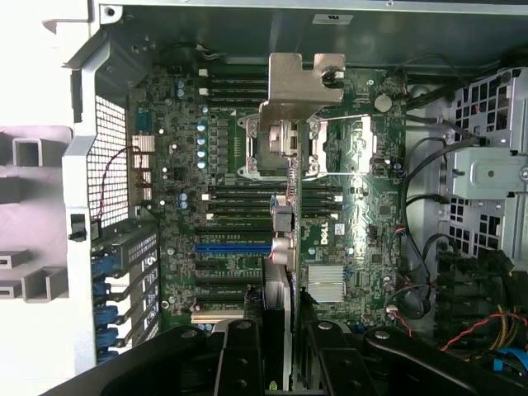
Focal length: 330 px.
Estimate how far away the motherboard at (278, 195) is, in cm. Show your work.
Physical size ≈ 29.4 cm
Edges: (140, 199), (398, 193)
Size in pixels = √((398 − 140)² + (199 − 193)²) = 258 px
Distance = focal length × physical size ÷ size in pixels = 330 × 29.4 ÷ 258 = 37.6 cm
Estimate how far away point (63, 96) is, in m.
0.378
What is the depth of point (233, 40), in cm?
29.4
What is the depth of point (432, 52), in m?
0.319
